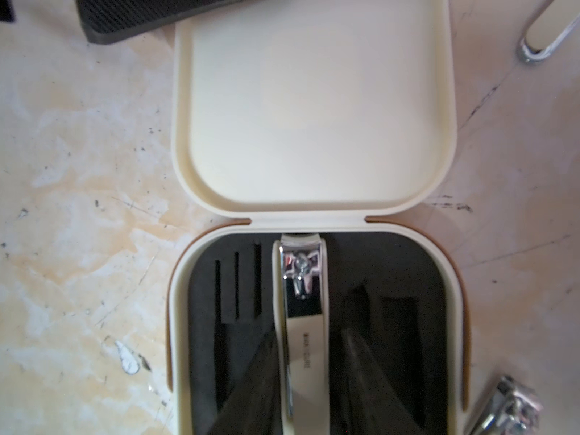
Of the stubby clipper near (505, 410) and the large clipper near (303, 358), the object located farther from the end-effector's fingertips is the stubby clipper.
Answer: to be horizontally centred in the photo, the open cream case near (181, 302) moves right.
